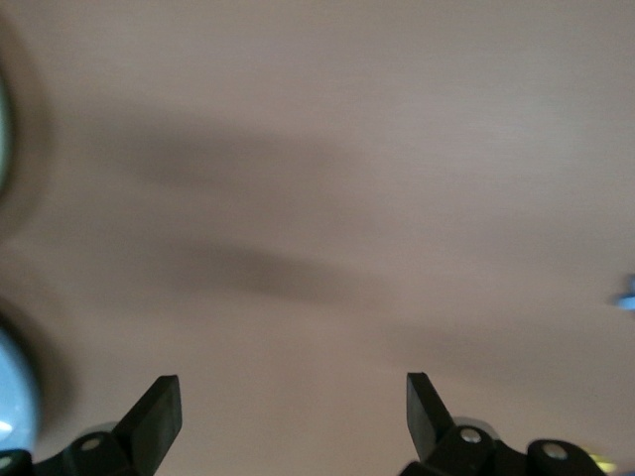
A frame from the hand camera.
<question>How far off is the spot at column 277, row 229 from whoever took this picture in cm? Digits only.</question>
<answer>26.1</answer>
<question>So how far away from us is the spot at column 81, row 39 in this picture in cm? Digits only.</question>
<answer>23.5</answer>
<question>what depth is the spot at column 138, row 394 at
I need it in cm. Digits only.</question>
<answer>29.9</answer>
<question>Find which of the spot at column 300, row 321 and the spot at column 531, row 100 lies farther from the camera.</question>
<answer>spot at column 300, row 321</answer>
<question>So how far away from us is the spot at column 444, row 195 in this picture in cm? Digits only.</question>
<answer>25.0</answer>
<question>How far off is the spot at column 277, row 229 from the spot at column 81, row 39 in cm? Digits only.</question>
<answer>16.8</answer>
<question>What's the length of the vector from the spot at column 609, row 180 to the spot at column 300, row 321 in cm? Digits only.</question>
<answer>22.4</answer>
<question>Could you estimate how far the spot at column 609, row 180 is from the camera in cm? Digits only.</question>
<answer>24.2</answer>
